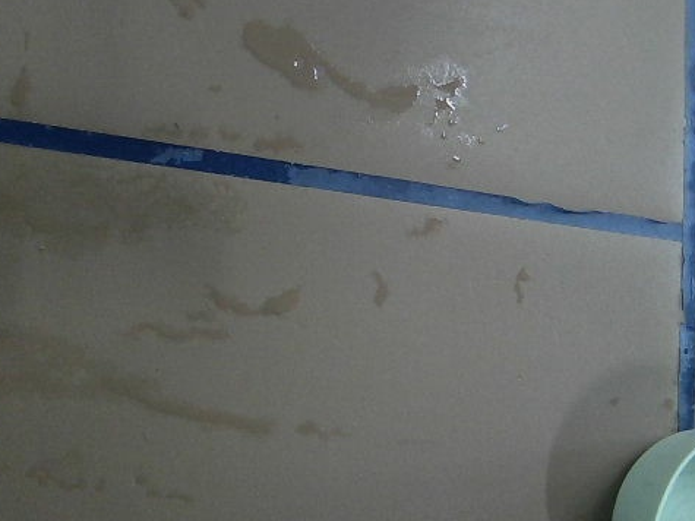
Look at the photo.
### Work out how far the spot at pixel (681, 18) is from the camera's viewpoint. Report lengths in mm. Roughly is fine. Use a full sentence.
Along the camera's viewing axis, the spot at pixel (681, 18) is 360 mm out.

### For this image, is the spot at pixel (325, 384) less than 400 mm away from the camera? Reply YES or NO.
YES.

### i need the depth for the spot at pixel (204, 10)
Report lengths in mm. Roughly is fine. Use a full sentence.
The scene depth at the spot at pixel (204, 10) is 300 mm.

### how far is the spot at pixel (325, 384) from the spot at pixel (217, 452) in real life
Report lengths in mm. Roughly is fine. Use a full sentence.
The segment joining the spot at pixel (217, 452) and the spot at pixel (325, 384) has a length of 53 mm.

### Depth reading at the spot at pixel (439, 280) (mm)? Roughly is fine. Use a full sentence.
The depth of the spot at pixel (439, 280) is 315 mm.

### What distance is the spot at pixel (271, 8) from the camera at (mm)? Roughly is fine. Use a full sentence.
The spot at pixel (271, 8) appears at a camera distance of 307 mm.

